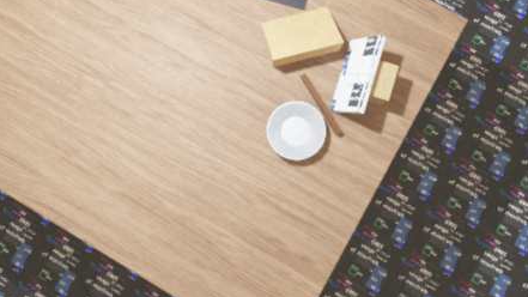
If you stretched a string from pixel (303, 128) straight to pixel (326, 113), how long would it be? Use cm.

6 centimeters.

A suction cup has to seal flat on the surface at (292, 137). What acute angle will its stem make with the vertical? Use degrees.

1°.

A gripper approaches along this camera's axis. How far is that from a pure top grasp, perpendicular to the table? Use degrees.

2°.

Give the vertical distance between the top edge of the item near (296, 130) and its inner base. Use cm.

3 centimeters.

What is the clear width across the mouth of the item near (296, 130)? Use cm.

12 centimeters.

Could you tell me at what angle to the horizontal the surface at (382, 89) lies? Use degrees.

0°.

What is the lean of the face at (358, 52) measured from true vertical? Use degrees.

27°.

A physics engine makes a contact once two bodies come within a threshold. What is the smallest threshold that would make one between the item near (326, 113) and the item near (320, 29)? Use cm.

3 centimeters.

